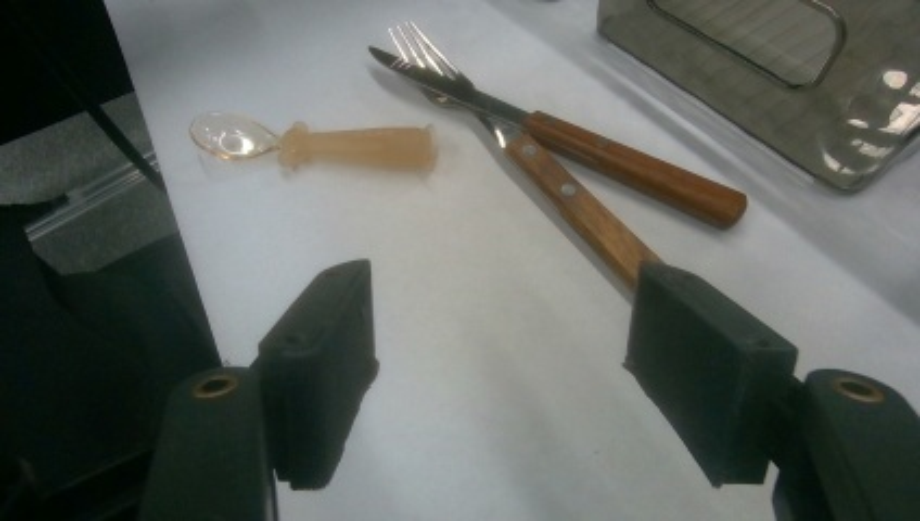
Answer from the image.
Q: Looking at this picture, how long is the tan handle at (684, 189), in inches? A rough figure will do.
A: About 4 in
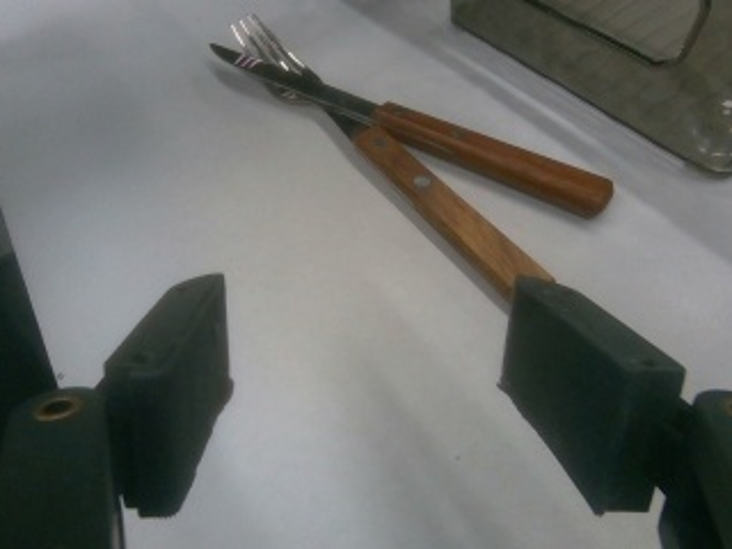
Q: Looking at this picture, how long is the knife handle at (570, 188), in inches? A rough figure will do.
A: About 4 in
